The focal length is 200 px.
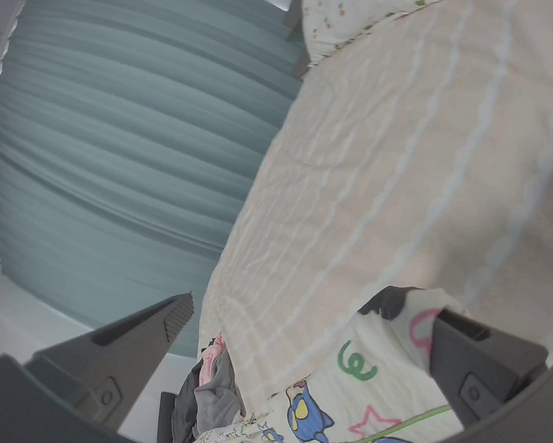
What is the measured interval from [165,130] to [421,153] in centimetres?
136.3

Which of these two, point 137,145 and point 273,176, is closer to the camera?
point 273,176

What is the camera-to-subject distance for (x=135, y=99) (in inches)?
38.92

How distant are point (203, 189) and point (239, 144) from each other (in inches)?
15.29

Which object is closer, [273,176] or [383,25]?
[383,25]

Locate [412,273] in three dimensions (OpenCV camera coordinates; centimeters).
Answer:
(13.1, 5.4, 17.7)

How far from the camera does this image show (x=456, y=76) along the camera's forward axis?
0.153 metres

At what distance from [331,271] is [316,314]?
6.8cm

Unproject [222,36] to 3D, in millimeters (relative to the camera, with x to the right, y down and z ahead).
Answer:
(-348, -1103, 926)

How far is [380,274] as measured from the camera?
0.213 meters

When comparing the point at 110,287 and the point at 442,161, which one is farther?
the point at 110,287

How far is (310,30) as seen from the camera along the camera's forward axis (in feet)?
1.890

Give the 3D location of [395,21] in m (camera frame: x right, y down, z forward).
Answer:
(0.262, -0.427, 0.276)

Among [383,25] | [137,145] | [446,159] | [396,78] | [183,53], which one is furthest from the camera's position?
[137,145]

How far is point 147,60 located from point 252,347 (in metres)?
1.512

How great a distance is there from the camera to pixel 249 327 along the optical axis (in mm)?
498

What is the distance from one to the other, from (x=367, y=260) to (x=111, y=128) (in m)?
1.561

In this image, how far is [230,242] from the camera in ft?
3.623

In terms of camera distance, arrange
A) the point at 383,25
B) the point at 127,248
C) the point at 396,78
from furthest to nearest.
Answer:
the point at 127,248 > the point at 383,25 > the point at 396,78

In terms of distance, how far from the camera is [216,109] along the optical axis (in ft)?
3.706

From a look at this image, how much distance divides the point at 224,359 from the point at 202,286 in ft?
4.365

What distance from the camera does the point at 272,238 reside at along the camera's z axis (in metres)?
0.558

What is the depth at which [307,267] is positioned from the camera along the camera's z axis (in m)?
0.353
